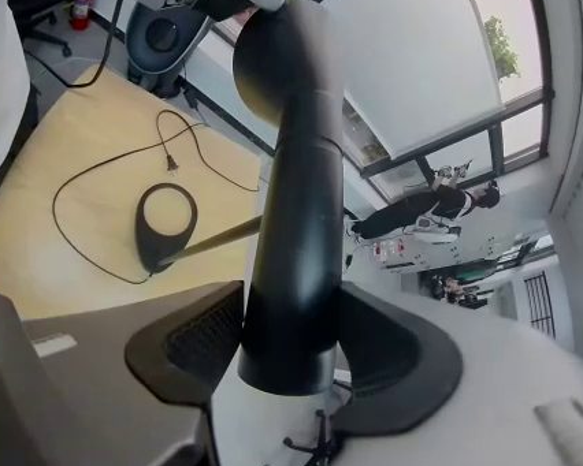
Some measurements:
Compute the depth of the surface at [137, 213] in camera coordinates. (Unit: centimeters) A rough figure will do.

~39 centimeters

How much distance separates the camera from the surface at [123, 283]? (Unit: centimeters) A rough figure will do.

~37 centimeters

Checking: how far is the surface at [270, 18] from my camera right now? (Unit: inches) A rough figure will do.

~5 inches

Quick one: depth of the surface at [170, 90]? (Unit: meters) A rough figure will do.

~1.08 meters

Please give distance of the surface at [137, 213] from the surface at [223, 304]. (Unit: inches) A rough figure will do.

~18 inches

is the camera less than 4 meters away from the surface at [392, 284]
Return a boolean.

true

